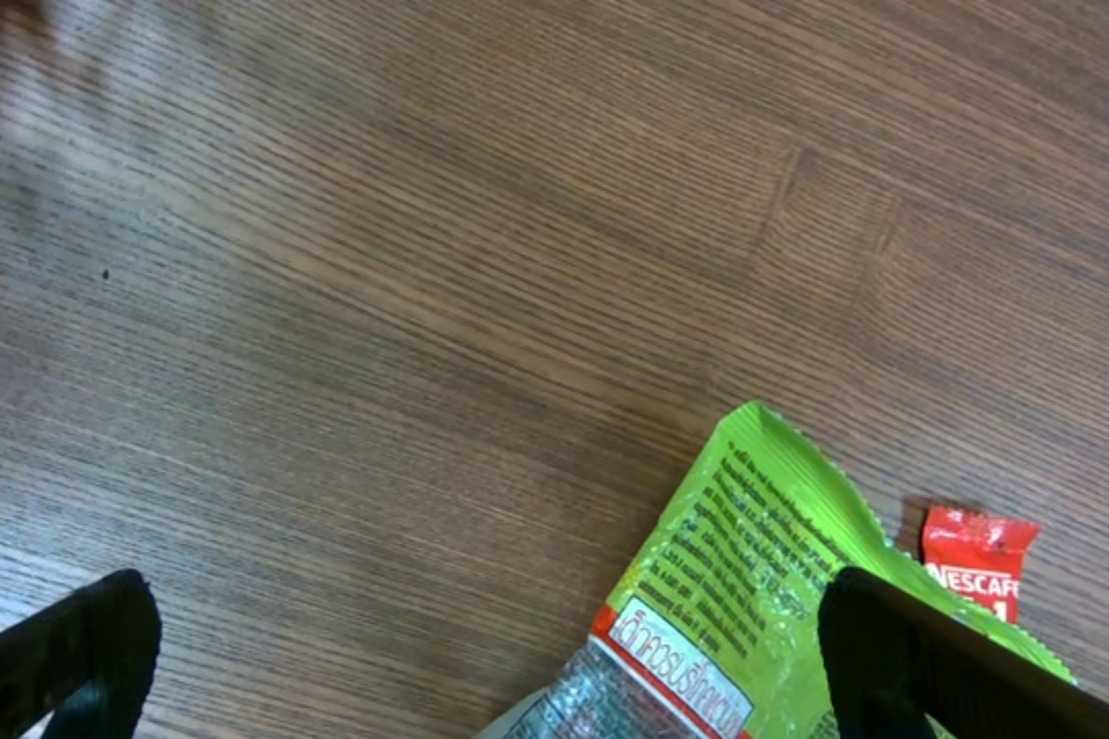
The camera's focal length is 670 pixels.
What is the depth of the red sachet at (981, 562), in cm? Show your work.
True size ≈ 3.1 cm
Edges: (925, 548), (1021, 572)
Apparent size = √((1021 - 925)² + (572 - 548)²) = 99 px
Depth = focal length × true size / apparent size = 670 × 3.1 / 99 = 21.0 cm
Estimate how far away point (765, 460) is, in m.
0.173
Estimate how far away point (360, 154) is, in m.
0.185
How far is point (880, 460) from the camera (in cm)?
20.6
